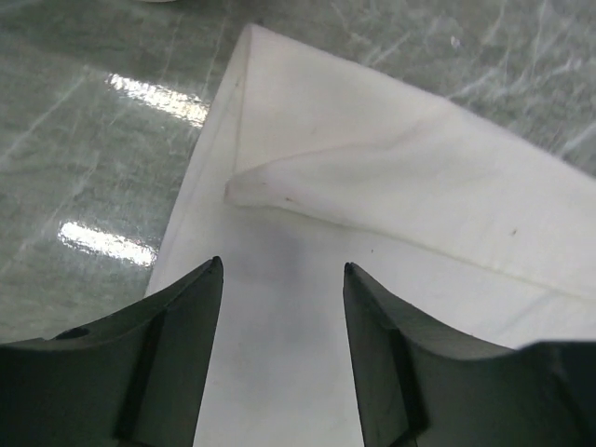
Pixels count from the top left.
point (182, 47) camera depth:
19.8 cm
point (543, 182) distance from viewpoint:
27.2 cm
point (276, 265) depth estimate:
23.4 cm
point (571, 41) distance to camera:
25.8 cm
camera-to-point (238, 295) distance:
23.1 cm
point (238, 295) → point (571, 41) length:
29.3 cm
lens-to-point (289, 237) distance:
23.2 cm
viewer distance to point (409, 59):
23.1 cm
